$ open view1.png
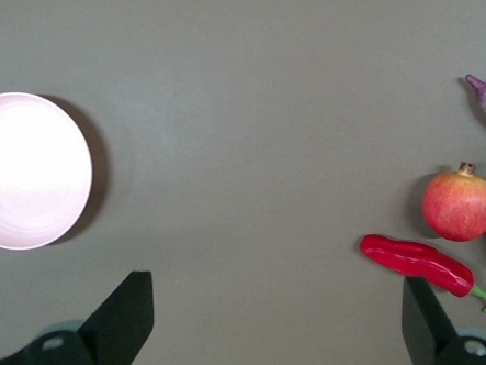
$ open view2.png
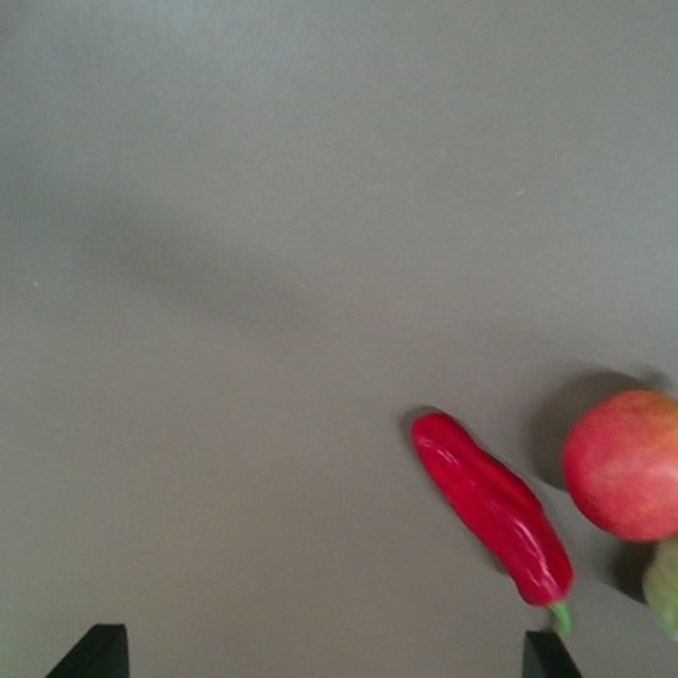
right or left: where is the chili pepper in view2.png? right
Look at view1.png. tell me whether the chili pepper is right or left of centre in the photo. right
